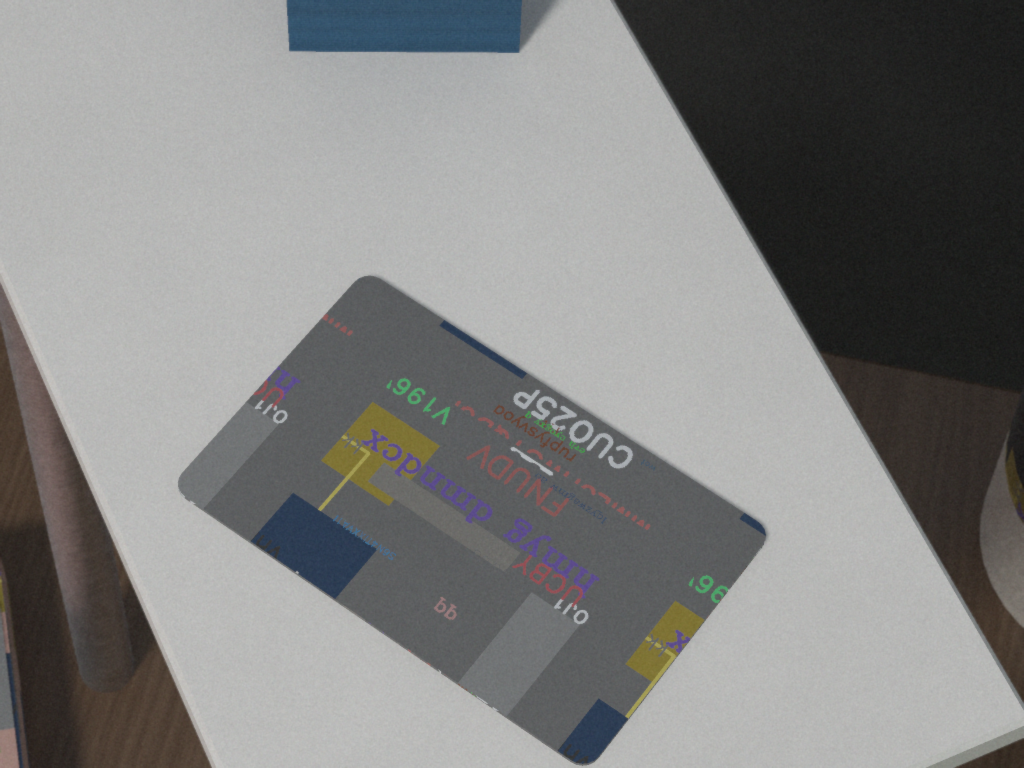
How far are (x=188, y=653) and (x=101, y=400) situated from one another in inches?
1.98

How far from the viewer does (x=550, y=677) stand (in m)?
0.492

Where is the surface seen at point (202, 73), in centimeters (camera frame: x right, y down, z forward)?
(-5.6, -5.7, 55.1)

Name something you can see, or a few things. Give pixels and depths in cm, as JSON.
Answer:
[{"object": "card", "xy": [474, 517], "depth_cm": 50.6}]

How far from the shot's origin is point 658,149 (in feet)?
1.790

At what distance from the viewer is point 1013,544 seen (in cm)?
77.6

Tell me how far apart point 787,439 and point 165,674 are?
30.5 centimetres

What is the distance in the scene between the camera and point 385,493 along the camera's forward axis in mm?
508

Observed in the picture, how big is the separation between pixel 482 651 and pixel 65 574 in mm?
249

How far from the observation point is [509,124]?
54.7 centimetres

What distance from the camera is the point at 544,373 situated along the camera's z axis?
521mm

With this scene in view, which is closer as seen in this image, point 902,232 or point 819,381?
point 819,381

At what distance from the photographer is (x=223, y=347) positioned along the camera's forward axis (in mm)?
522

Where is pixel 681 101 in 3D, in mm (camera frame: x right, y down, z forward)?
(69, -116, 1236)

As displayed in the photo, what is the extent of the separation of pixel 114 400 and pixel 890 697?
14.0 cm

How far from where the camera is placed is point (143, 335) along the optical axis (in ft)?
1.715

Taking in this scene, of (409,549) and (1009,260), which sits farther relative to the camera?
(1009,260)

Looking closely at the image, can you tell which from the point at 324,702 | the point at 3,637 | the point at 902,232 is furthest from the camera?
the point at 902,232
